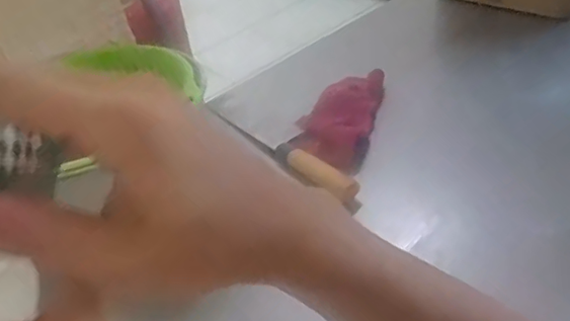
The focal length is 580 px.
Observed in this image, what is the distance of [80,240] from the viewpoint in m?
0.21

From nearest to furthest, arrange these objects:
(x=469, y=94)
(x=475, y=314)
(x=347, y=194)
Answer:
(x=475, y=314), (x=347, y=194), (x=469, y=94)

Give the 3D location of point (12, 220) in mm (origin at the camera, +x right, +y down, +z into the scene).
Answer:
(-88, 19, 199)

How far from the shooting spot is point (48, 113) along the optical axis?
199 millimetres

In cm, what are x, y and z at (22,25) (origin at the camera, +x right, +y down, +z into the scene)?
(-29.4, -15.3, 67.7)

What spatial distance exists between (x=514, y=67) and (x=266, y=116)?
1.178ft

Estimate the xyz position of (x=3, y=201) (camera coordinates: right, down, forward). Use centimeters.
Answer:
(-9.0, 1.3, 19.8)

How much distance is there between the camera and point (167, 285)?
22.3 cm

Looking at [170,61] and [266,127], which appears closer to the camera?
[170,61]

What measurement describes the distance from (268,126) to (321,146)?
0.09 m

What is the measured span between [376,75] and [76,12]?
1.293ft

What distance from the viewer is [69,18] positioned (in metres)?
0.71

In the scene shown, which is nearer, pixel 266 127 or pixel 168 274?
pixel 168 274

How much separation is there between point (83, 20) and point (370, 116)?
0.37 m

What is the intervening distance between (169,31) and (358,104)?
1.058 ft

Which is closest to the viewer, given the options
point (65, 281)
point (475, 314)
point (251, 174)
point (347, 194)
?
point (65, 281)

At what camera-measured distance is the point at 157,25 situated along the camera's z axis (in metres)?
0.85

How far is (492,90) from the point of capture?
31.56 inches

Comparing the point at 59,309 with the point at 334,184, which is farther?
the point at 334,184

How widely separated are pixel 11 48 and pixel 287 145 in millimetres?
331

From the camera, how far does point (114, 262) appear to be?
211mm

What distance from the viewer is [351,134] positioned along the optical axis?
701 mm

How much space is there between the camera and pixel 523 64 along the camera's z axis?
2.596 feet
